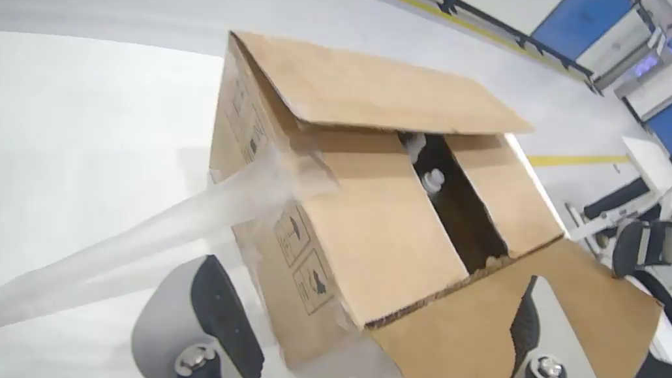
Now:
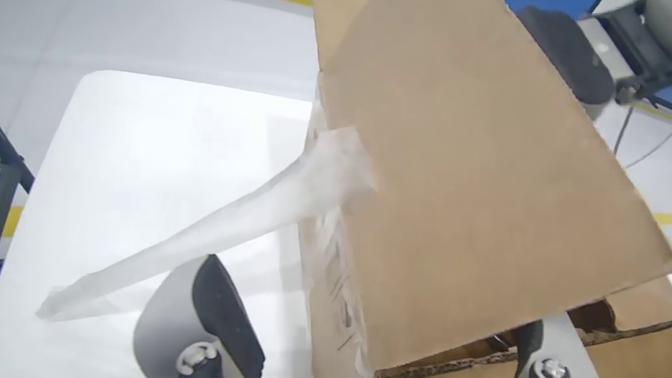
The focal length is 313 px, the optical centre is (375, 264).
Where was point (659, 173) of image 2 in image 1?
[543, 119]
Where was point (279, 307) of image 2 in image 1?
hidden
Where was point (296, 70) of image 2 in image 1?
[174, 6]
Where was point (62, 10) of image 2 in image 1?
out of view
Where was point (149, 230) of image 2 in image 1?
[55, 221]
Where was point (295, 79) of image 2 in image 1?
[173, 16]
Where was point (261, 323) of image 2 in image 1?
hidden
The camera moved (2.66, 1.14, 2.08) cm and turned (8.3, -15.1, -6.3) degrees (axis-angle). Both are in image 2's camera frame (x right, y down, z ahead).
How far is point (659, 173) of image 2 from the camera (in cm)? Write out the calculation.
Same point in image 1: (543, 119)
Lens distortion: too large to triangulate
Estimated depth ≈ 250.7 cm
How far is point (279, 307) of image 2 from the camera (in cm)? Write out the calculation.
Same point in image 1: hidden, so can't triangulate
Estimated depth ≈ 31.1 cm
